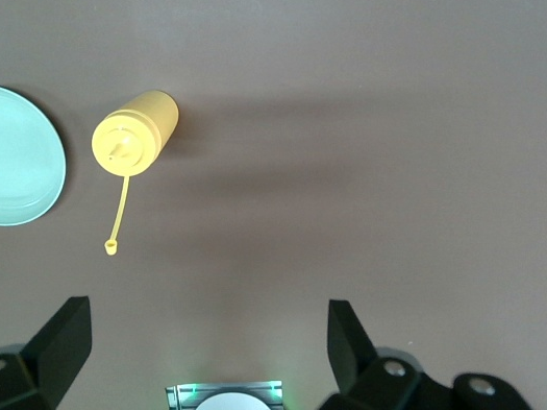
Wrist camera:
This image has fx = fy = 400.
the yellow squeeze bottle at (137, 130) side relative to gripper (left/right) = left
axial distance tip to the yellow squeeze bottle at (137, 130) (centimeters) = 23
